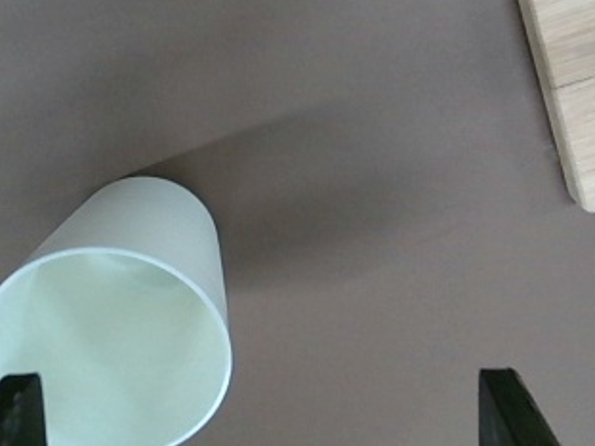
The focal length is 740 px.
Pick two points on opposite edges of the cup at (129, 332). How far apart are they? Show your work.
Real size: about 7.5 cm
Opposite edges: (42, 245), (211, 414)
Apparent size = sqrt((211 - 42)^2 + (414 - 245)^2) = 239 px
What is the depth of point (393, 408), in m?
0.328
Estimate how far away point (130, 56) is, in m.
0.277
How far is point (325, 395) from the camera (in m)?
0.324
